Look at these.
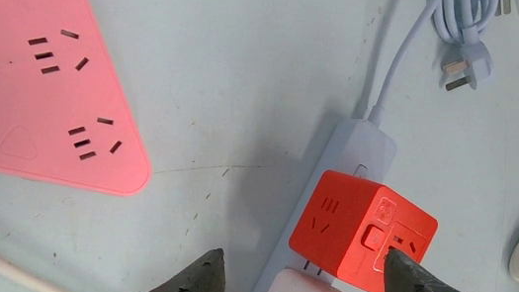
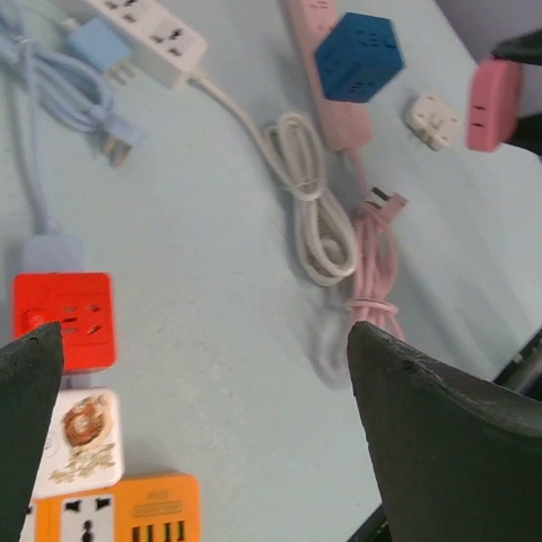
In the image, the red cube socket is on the left.
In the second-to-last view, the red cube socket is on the right.
